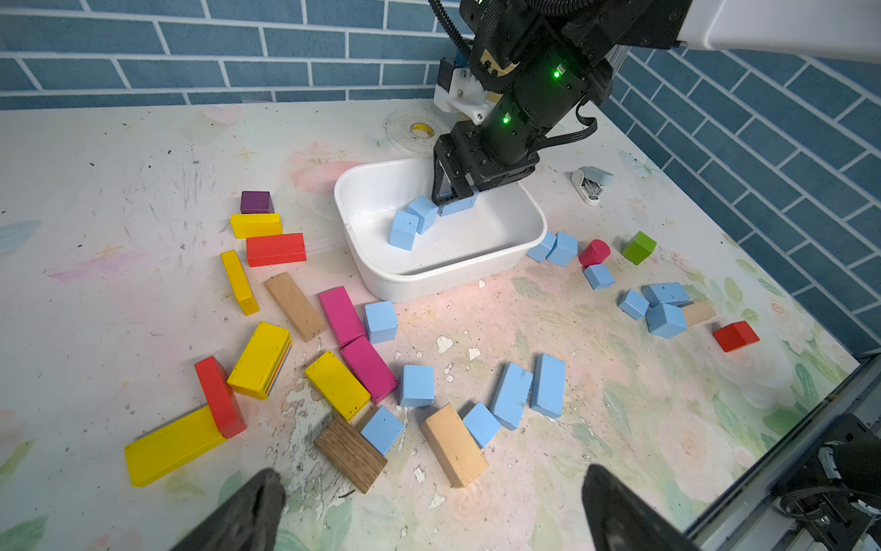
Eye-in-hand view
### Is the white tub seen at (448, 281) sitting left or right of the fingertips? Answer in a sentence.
Compared with the jaws, the white tub seen at (448, 281) is off to the right.

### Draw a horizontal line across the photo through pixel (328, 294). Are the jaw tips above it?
No.

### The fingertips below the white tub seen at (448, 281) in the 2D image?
Yes.

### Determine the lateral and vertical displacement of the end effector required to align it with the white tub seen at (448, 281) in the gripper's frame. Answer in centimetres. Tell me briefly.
Shift 2.1 cm right and 5.9 cm down.

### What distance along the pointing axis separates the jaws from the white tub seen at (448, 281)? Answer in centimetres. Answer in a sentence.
In the pointing direction, the distance still to close between the jaws and the white tub seen at (448, 281) is 25.9 cm.

